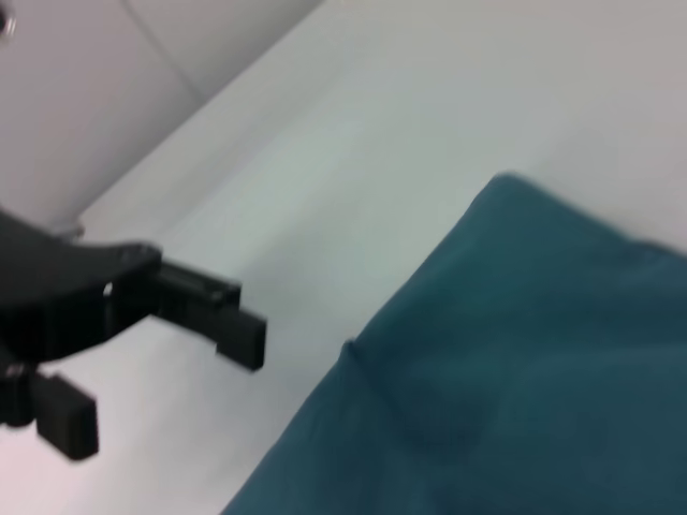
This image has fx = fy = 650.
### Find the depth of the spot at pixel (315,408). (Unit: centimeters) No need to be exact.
31 centimeters

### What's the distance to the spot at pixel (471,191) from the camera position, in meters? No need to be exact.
0.39 meters

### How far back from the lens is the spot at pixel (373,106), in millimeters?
531 millimeters

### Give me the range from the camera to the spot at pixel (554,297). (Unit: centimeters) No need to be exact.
29 centimeters

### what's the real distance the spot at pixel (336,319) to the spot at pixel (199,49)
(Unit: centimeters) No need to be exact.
51 centimeters

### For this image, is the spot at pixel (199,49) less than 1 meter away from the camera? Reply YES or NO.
YES

